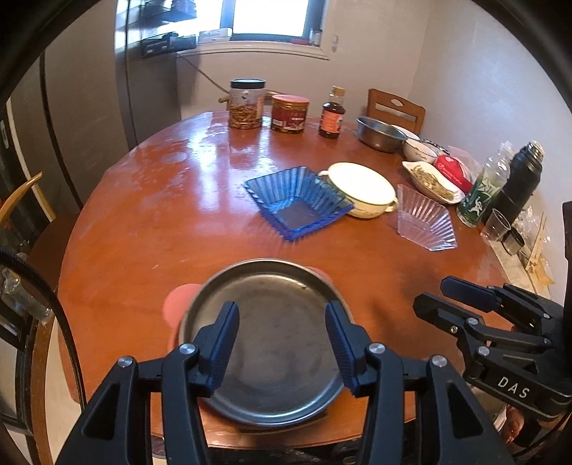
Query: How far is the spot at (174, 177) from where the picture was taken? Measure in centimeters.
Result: ~34.9 centimeters.
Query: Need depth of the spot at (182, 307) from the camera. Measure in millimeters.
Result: ~168 millimeters.
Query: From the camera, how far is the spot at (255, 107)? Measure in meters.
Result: ~0.484 meters.
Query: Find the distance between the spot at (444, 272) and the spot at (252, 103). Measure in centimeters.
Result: ~56.8 centimeters.
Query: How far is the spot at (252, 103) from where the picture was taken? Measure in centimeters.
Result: ~47.0 centimeters.
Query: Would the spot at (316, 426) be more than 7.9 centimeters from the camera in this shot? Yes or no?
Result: Yes.
